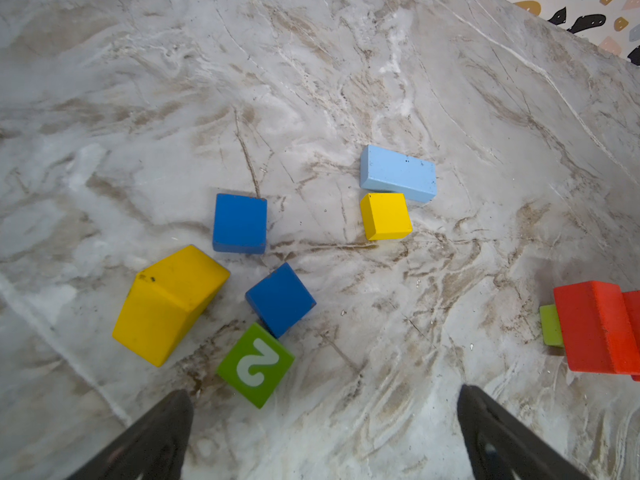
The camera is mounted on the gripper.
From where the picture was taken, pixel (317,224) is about 19 cm away.
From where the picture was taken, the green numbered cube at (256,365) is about 14 cm away.
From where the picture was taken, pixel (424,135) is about 25 cm away.
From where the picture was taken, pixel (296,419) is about 15 cm away.
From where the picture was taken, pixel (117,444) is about 7 cm away.
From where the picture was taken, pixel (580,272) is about 26 cm away.
